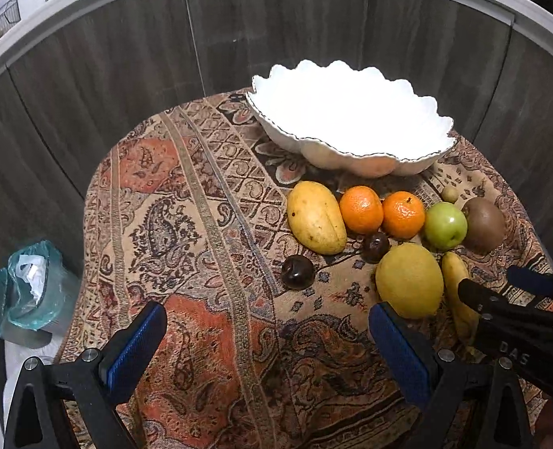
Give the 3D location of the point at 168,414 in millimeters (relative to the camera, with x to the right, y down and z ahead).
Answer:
(-82, 146, 134)

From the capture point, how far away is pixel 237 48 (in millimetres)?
431

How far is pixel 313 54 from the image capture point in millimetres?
507

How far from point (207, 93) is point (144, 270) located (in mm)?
444

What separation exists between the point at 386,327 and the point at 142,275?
8.15 inches

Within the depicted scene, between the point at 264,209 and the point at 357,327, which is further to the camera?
the point at 264,209

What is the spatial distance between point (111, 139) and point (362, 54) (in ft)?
2.259

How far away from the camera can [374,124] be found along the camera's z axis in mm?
336

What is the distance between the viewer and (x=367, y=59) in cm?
53.5

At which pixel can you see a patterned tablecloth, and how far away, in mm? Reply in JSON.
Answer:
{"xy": [198, 242], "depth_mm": 227}

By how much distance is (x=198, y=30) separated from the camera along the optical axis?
1.196 ft

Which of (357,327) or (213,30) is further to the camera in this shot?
(213,30)

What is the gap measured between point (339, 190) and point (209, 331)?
197mm

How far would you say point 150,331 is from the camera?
0.285 ft

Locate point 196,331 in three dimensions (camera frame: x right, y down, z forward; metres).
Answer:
(-0.063, 0.085, 0.176)

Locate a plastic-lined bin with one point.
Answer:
(28, 285)

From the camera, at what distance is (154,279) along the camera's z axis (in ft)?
0.661

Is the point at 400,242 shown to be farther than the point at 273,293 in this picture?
Yes

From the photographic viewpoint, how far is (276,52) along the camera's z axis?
1.548ft
